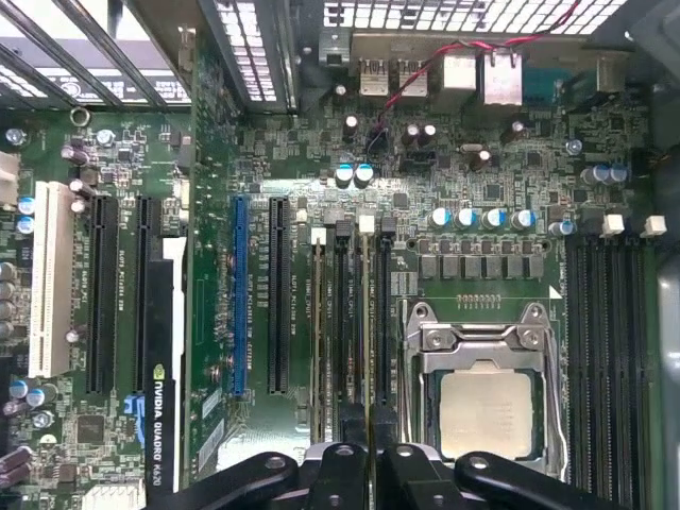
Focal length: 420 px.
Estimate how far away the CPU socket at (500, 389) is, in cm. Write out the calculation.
Actual size ≈ 7.2 cm
Opposite edges: (406, 389), (558, 390)
Size in the image = √((558 - 406)² + (390 - 389)²) = 152 px
Distance from the camera = focal length × actual size / size in the image = 420 × 7.2 / 152 = 19.9 cm
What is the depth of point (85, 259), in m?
0.20
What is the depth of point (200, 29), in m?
0.14
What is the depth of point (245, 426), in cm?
19.6
